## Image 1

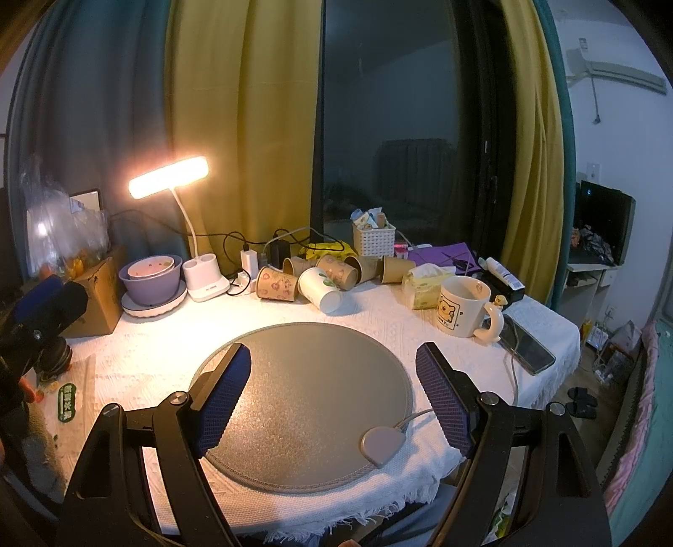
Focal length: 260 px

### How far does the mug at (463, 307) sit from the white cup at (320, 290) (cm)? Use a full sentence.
Going straight from the white cup at (320, 290) to the mug at (463, 307) covers 26.9 cm.

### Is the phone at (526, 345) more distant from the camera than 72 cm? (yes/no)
No

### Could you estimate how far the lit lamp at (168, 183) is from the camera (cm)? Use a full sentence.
Along the camera's viewing axis, the lit lamp at (168, 183) is 37.9 cm out.

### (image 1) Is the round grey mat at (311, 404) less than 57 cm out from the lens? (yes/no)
Yes

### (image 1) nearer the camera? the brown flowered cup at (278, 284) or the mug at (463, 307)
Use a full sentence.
Between the mug at (463, 307) and the brown flowered cup at (278, 284), the nearer to the camera turns out to be the mug.

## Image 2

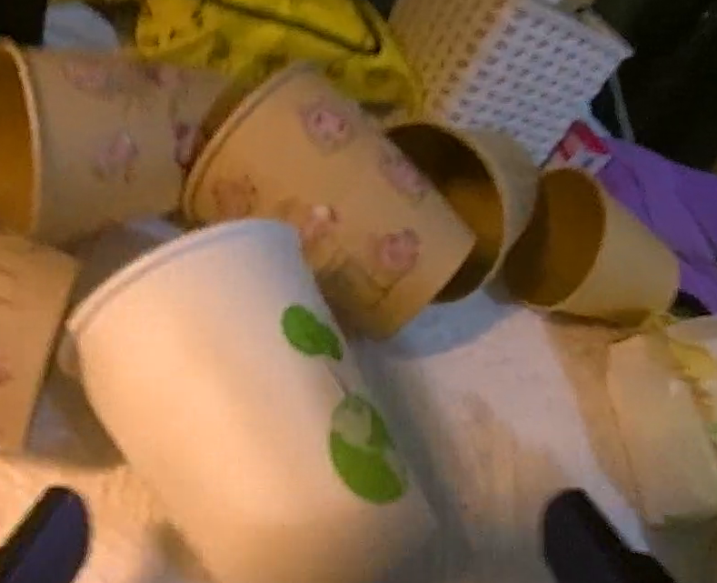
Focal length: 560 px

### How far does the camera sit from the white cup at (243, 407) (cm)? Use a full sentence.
The range from the camera to the white cup at (243, 407) is 11.1 cm.

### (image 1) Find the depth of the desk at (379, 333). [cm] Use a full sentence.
The scene depth at the desk at (379, 333) is 45.2 cm.

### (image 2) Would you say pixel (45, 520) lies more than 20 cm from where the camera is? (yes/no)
No

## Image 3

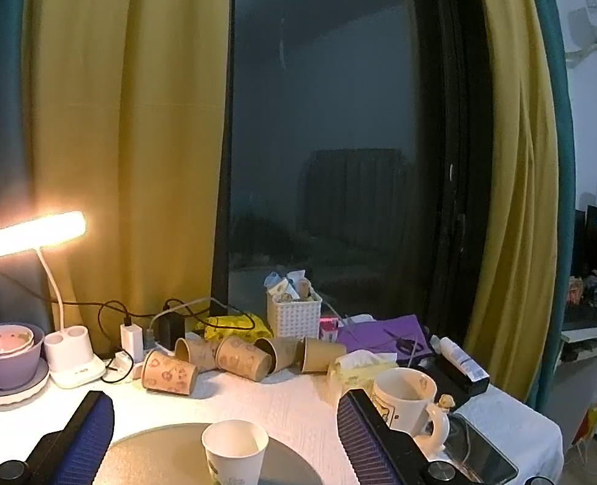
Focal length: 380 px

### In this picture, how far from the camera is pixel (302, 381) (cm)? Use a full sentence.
The camera is separated from pixel (302, 381) by 66.6 cm.

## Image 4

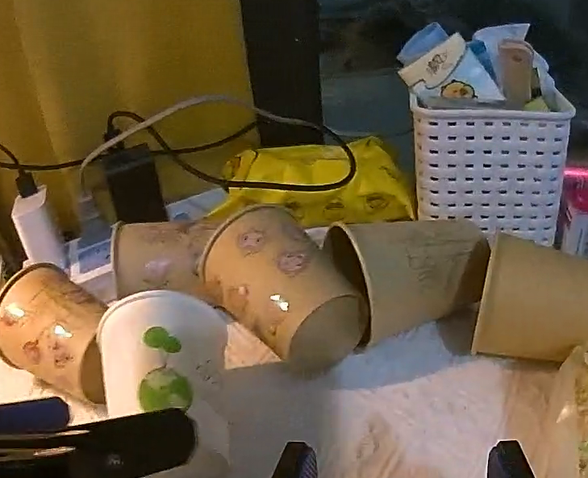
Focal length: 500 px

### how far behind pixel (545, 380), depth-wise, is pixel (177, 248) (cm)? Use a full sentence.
Subtracting the depth of pixel (545, 380) from that of pixel (177, 248) gives 7.6 cm.

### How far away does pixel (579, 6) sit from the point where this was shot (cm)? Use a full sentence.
The scene depth at pixel (579, 6) is 47.0 cm.

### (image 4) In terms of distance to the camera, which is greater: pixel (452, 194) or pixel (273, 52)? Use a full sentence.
Of pixel (452, 194) and pixel (273, 52), the more distant from the viewpoint is pixel (273, 52).

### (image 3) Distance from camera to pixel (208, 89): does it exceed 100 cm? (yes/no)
No

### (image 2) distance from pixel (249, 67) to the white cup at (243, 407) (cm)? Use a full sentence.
The actual distance between pixel (249, 67) and the white cup at (243, 407) is close to 14.9 cm.

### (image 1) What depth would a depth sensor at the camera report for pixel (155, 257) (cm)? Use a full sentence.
Pixel (155, 257) has a depth from the camera of 53.7 cm.

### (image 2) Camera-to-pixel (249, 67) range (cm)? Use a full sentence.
The z-distance from the camera to pixel (249, 67) is 20.6 cm.

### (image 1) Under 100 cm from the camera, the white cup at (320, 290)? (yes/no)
Yes

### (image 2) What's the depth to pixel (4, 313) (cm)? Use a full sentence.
The depth of pixel (4, 313) is 9.7 cm.

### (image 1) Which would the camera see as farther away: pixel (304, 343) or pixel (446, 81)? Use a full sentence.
Given pixel (304, 343) and pixel (446, 81), the farther one from the lens is pixel (446, 81).

